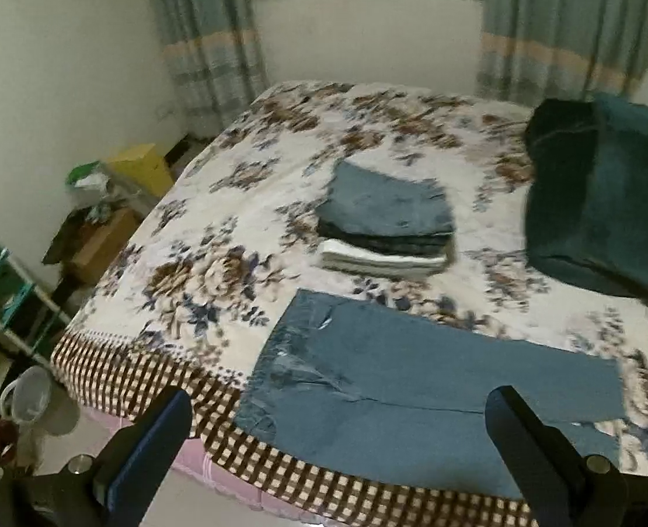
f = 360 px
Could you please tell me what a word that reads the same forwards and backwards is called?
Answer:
A word that reads the same in both directions is called a palindrome.
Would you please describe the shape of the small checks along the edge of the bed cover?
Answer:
The checks are small and roughly square.
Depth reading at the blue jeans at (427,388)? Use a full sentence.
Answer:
The distance from the camera to the blue jeans at (427,388) is 0.641 meters.
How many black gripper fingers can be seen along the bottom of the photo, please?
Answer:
Two gripper fingers
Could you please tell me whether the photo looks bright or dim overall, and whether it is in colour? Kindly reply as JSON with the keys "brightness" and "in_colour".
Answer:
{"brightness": "dim", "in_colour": true}
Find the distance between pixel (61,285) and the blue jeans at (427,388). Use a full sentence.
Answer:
Pixel (61,285) and the blue jeans at (427,388) are 1.812 meters apart.
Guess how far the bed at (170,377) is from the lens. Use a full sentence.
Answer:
The z-distance from the camera to the bed at (170,377) is 0.719 meters.
